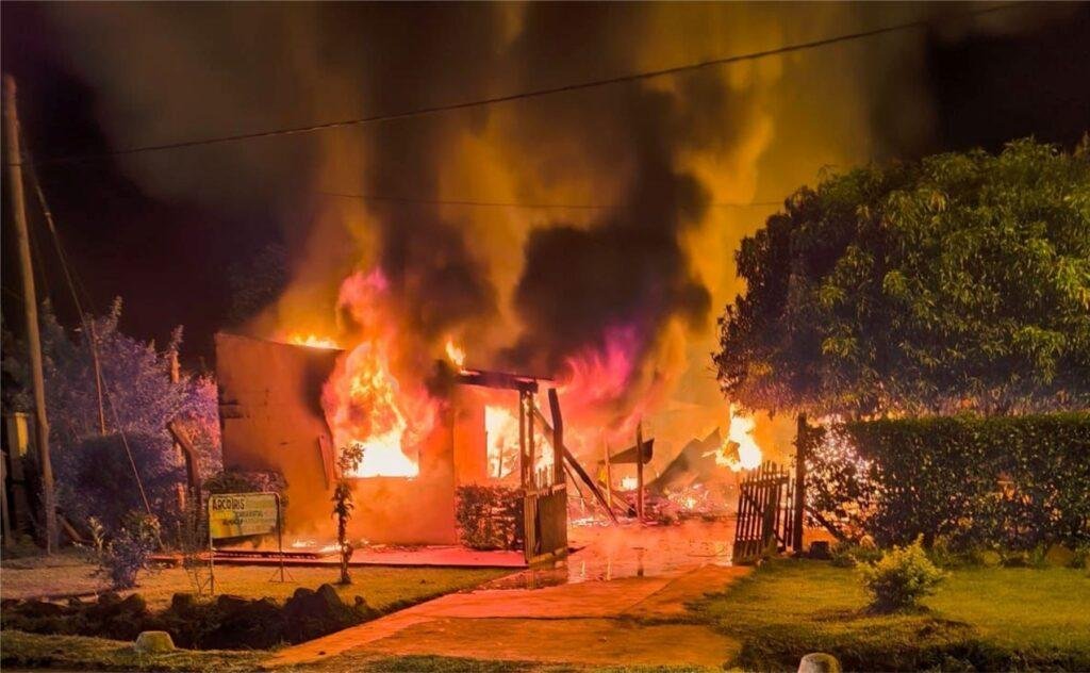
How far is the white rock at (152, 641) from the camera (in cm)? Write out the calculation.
Edge pixels: (134, 643), (174, 643)
Real size: about 36.7 cm
Size in the image = 174 - 134 = 40 px
Focal length: about 1000 px
Distance = focal length * real size / size in the image = 1000 * 36.7 / 40 = 917.5 cm
